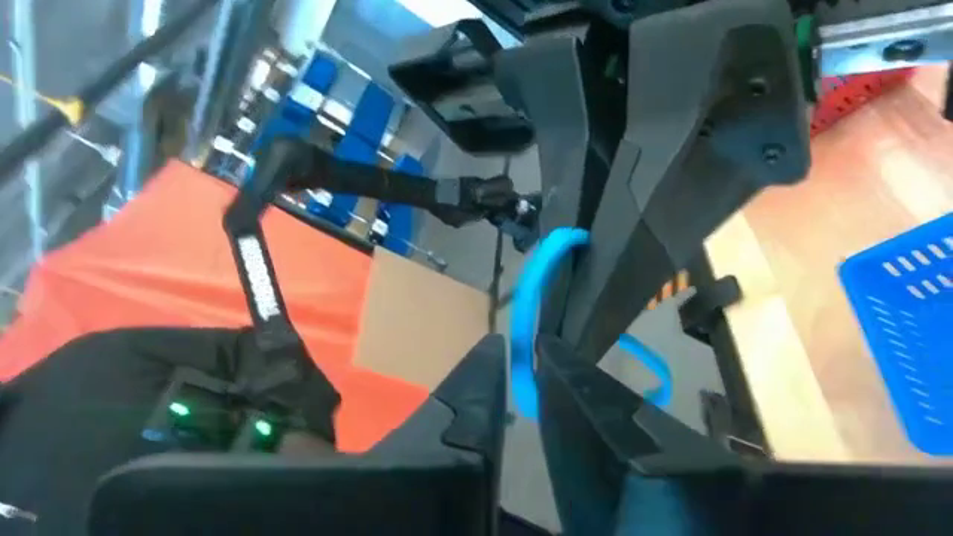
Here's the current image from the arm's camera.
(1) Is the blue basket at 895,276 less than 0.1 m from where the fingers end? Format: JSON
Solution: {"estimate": false}
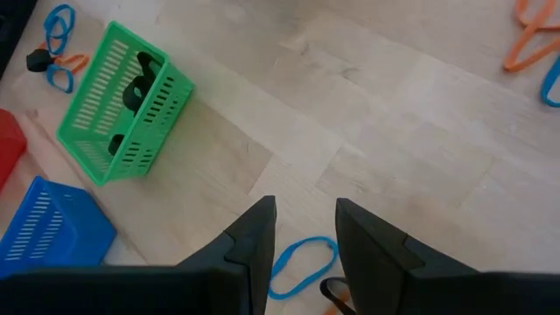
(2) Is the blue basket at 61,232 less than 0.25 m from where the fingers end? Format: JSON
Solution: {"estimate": false}
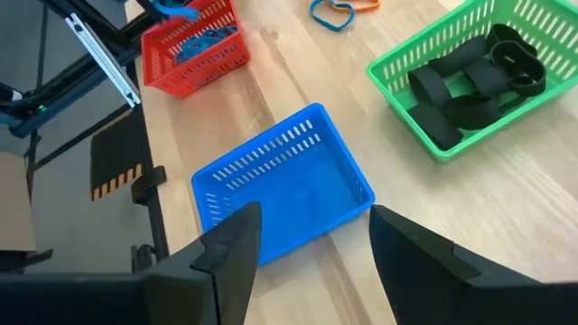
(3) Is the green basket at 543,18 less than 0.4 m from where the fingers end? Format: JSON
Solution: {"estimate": true}
